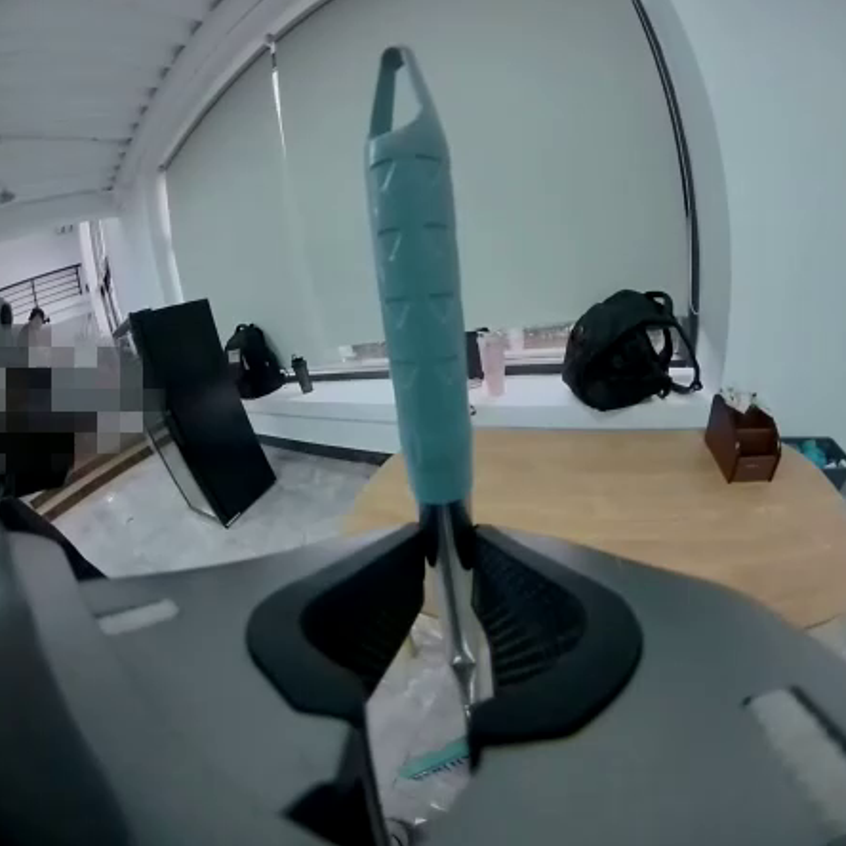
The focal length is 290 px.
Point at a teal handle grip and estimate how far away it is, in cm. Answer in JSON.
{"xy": [410, 187], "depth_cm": 6.4}
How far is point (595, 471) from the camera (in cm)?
53.3
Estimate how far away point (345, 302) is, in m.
1.382
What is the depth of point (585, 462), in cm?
56.8
